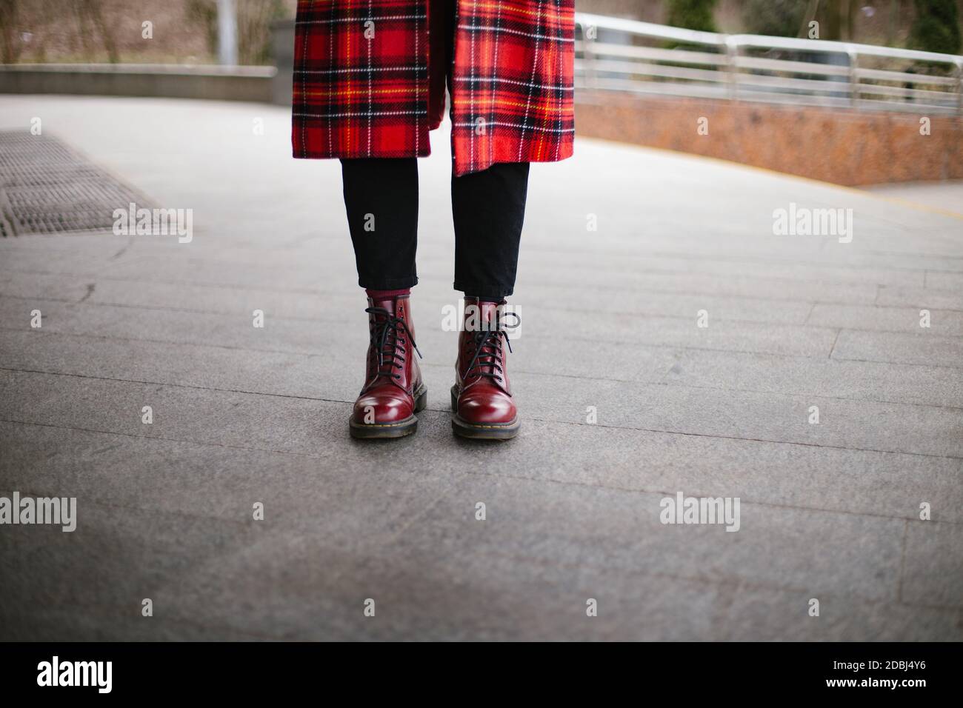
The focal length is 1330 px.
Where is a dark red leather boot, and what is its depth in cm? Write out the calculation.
Position in the image: (389, 374)
Endpoints: (385, 436), (395, 298)
Apparent size = sqrt((395 - 385)**2 + (436 - 298)**2) = 138 px
Physical size ~ 22.0 cm
Distance = focal length * physical size / apparent size = 1330 * 22.0 / 138 = 212.0 cm
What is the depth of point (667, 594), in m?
1.65
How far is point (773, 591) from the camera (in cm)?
165.8
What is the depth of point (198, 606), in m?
1.62
